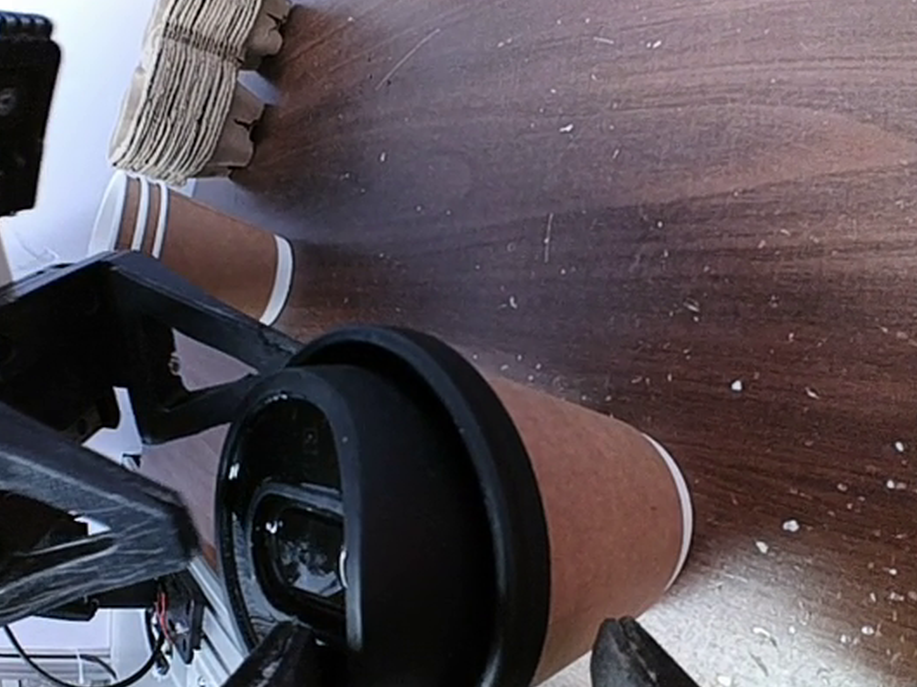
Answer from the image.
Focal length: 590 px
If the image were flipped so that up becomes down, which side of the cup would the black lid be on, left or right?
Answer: right
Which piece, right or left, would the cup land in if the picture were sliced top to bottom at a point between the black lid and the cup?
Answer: left
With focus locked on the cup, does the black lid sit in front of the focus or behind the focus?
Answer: in front of the focus
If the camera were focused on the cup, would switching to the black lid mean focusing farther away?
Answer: no
